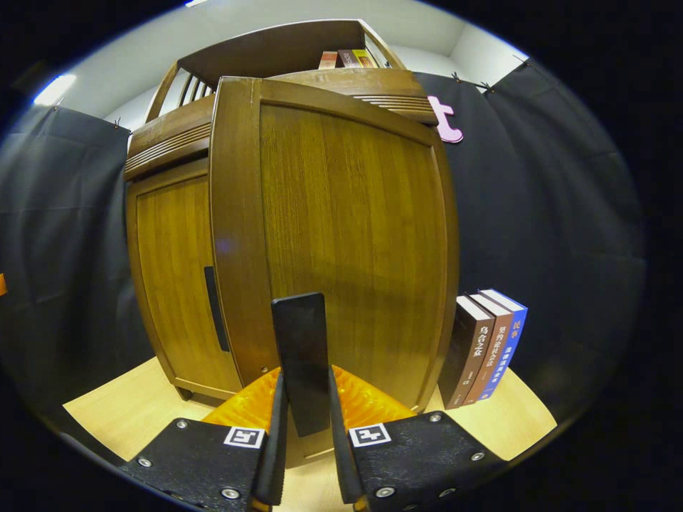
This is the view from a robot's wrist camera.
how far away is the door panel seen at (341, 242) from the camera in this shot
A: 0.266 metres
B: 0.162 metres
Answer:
B
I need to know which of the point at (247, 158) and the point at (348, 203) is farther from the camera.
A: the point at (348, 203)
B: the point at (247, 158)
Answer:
A
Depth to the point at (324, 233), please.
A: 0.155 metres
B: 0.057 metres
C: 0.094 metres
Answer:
A
